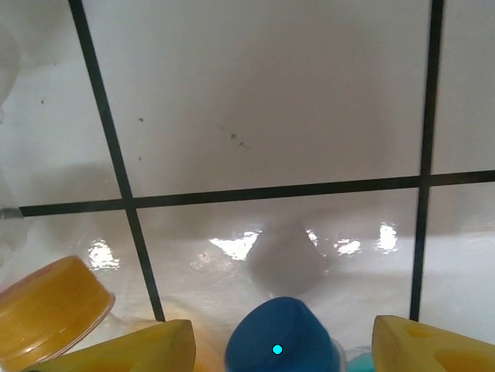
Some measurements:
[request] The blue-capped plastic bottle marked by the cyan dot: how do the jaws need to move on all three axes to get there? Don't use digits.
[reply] One millimetre to the left, one millimetre down, four millimetres back
